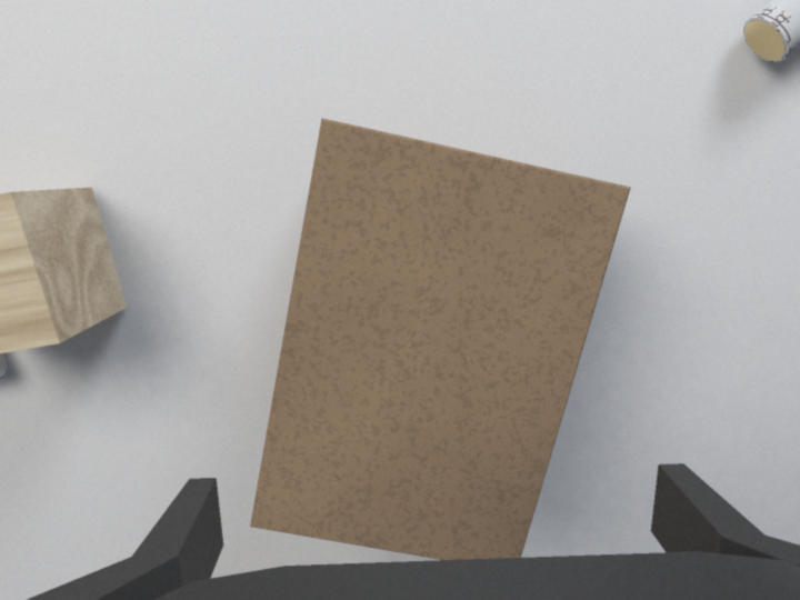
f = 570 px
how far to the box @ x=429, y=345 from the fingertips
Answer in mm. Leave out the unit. 78
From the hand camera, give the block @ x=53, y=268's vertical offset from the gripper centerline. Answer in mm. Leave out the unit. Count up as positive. 26
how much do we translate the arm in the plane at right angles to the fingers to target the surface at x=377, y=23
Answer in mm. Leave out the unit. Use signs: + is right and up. -12, 117
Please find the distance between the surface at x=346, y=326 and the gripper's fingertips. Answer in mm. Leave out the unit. 83
